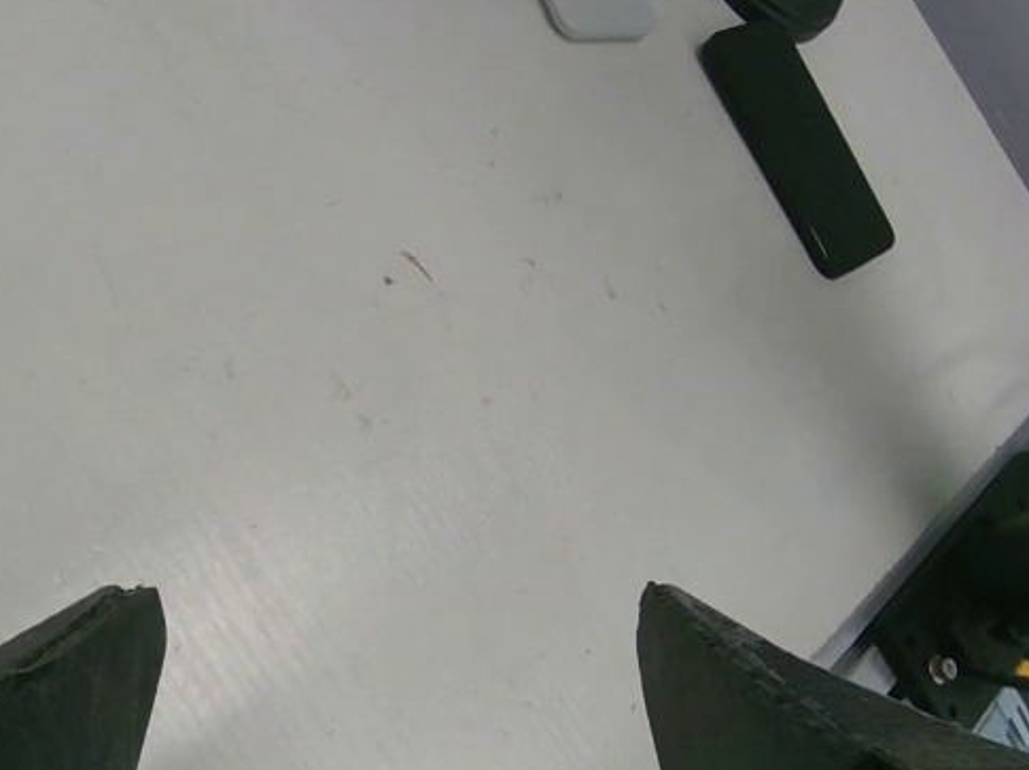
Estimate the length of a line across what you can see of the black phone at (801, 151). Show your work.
Physical size ≈ 14.5 cm
Endpoints: (733, 29), (863, 262)
Apparent size = √((863 − 733)² + (262 − 29)²) = 267 px
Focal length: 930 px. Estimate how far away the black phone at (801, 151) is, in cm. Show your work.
Distance from the camera = focal length × physical size ÷ apparent size = 930 × 14.5 ÷ 267 = 50.5 cm
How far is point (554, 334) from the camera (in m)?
0.39
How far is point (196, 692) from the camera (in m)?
0.28
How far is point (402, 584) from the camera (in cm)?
32.6
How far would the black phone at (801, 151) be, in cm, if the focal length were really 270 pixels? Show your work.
Distance from the camera = focal length × physical size ÷ apparent size = 270 × 14.5 ÷ 267 = 14.7 cm
